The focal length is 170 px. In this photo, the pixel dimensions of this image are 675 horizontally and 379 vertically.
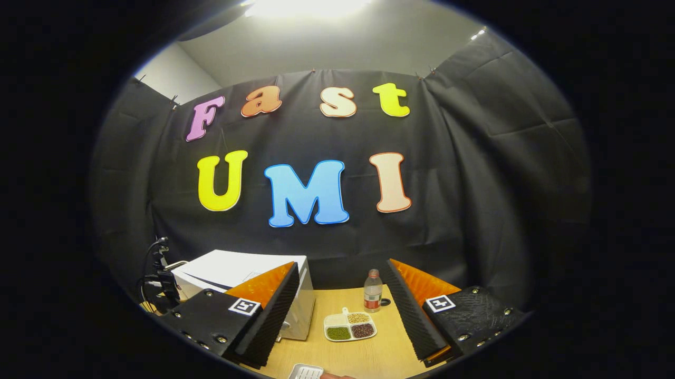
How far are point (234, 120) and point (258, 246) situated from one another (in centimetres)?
73.8

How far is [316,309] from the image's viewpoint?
18.97 inches

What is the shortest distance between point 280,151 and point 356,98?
497 millimetres

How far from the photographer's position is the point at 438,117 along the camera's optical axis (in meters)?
0.698

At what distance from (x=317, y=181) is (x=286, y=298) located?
0.643 m

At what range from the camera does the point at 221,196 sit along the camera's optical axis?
0.654 m

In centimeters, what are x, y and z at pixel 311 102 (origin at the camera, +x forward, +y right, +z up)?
(72.6, -13.7, 51.2)

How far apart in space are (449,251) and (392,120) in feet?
2.626

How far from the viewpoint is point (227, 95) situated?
67.6cm

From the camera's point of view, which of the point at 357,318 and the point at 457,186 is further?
the point at 457,186

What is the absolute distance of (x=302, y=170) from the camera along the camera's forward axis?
28.18 inches

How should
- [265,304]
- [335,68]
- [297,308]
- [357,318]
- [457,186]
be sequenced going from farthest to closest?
[335,68] > [457,186] > [357,318] > [297,308] > [265,304]

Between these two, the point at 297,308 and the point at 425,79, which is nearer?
the point at 297,308

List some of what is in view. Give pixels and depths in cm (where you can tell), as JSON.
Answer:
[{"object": "microwave", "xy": [238, 273], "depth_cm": 37.4}, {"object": "clear plastic bottle", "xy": [372, 290]}]

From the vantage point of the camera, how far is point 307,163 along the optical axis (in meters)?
0.718

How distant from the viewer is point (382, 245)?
0.712 metres

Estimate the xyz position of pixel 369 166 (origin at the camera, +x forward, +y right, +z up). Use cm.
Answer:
(73.7, 14.0, 13.2)

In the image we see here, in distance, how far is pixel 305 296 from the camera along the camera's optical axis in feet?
1.376
